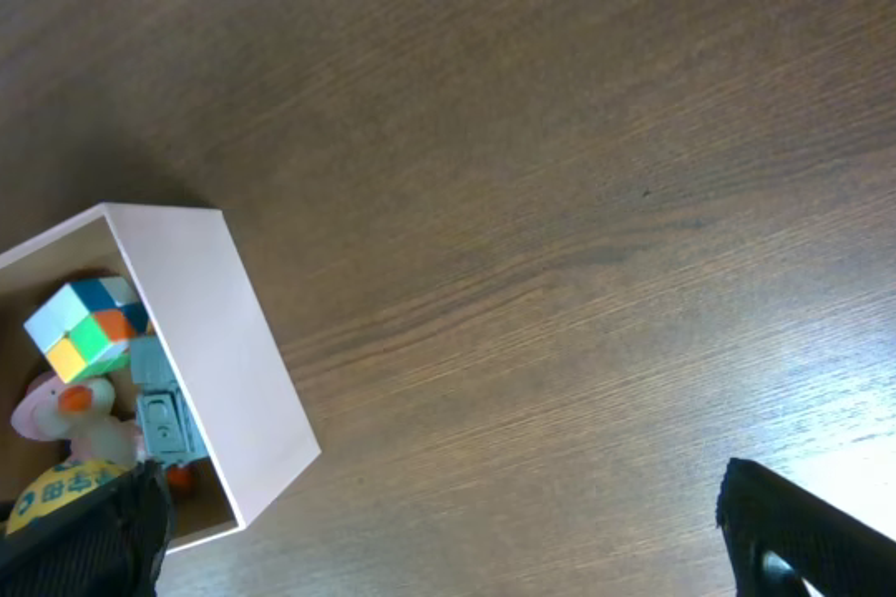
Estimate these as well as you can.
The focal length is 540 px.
Which way — left or right — should the gripper slide to line up with the colourful cube at (83, 325)?
Answer:
left
For horizontal alignment with the stationary gripper, must the box at (161, 246) be moved to the left?
Answer:
No
